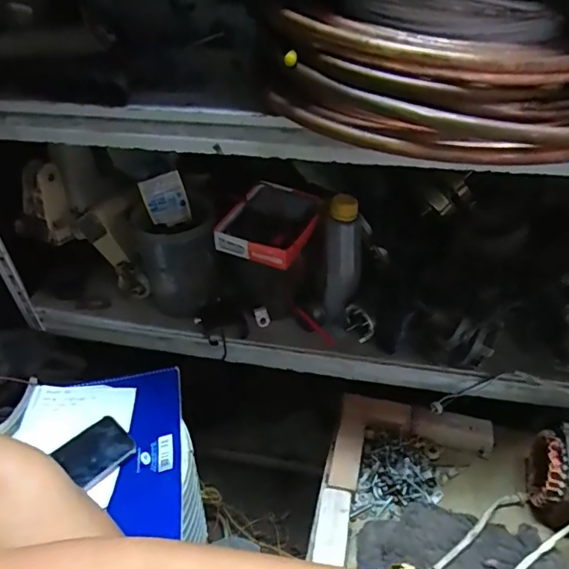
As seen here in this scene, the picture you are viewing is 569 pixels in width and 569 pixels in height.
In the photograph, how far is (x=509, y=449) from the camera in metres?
0.72

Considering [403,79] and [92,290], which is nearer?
[403,79]

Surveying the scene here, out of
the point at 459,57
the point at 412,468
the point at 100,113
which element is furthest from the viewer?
the point at 412,468

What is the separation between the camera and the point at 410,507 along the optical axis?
25.89 inches

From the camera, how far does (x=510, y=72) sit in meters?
0.40

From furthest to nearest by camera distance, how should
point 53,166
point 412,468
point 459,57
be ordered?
point 53,166 > point 412,468 > point 459,57

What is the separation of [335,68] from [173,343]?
540 mm

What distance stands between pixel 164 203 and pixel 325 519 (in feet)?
1.75

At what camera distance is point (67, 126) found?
0.56 m

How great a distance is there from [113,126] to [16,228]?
37.9 centimetres

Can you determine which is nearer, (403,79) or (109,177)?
(403,79)

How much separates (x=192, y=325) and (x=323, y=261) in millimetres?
241

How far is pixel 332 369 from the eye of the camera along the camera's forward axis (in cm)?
78.8

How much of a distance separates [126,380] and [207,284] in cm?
20.6

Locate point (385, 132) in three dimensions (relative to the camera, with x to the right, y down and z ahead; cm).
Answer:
(9.3, -14.1, 44.7)

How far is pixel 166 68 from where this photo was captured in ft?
1.72

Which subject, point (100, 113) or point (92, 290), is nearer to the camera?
point (100, 113)

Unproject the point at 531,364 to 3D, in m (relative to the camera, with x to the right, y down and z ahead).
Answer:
(0.367, 0.119, 0.717)

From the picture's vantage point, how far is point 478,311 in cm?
69.1

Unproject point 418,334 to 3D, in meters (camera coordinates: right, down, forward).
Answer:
(0.204, 0.076, 0.733)

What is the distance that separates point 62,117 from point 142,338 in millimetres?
396

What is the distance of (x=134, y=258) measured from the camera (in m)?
0.82

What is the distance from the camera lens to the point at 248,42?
0.61 m
